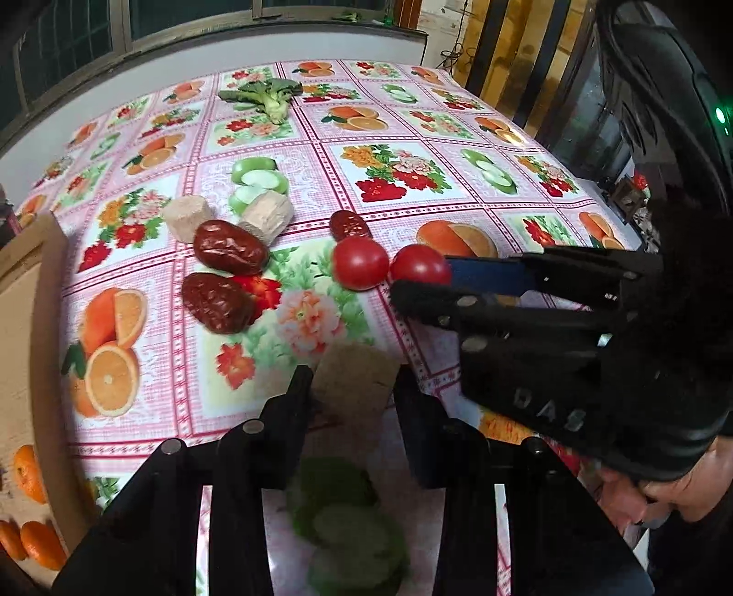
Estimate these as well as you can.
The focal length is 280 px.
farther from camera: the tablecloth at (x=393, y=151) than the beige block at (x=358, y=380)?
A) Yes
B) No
A
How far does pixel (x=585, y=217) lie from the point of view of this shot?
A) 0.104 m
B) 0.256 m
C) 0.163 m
B
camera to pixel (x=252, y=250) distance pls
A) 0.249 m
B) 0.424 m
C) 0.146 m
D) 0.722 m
C
